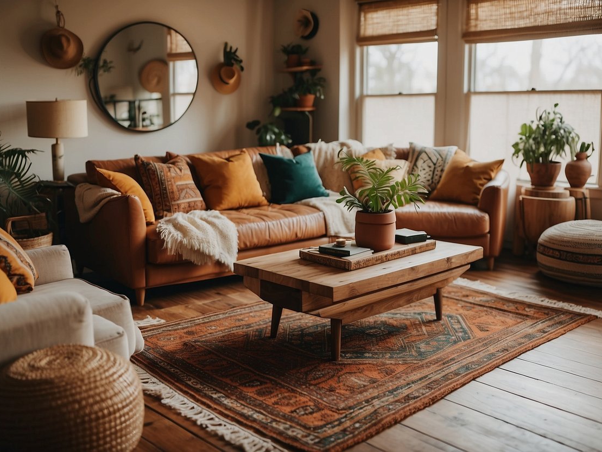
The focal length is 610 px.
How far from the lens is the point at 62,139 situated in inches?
190

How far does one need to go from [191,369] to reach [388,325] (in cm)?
115

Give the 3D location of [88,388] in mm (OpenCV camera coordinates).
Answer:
(-618, 474, 1789)

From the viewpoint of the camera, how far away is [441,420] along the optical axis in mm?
2319

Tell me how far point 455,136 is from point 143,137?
2762mm

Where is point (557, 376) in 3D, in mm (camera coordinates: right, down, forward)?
(1131, 662, 2713)

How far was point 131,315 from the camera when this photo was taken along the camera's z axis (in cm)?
249

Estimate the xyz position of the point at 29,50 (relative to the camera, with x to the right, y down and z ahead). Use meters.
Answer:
(-2.03, -1.31, 4.58)

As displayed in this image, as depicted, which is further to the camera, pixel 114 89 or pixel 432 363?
pixel 114 89

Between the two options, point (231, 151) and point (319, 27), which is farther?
point (319, 27)

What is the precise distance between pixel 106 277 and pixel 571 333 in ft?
9.43

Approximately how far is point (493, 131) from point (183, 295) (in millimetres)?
3041

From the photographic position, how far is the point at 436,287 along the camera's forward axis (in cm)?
337

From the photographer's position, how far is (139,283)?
3742 mm

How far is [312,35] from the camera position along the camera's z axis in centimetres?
608

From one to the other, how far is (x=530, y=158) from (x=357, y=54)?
2133 mm

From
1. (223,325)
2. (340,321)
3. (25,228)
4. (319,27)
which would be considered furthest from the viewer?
(319,27)

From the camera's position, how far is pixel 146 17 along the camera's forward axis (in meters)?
5.26

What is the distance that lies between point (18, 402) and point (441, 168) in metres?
4.07

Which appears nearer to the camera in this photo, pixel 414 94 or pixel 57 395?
pixel 57 395

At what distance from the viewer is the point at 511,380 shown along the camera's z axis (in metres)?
2.68

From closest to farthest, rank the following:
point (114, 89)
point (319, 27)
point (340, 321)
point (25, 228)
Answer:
point (340, 321)
point (25, 228)
point (114, 89)
point (319, 27)

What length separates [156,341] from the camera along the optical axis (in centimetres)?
315
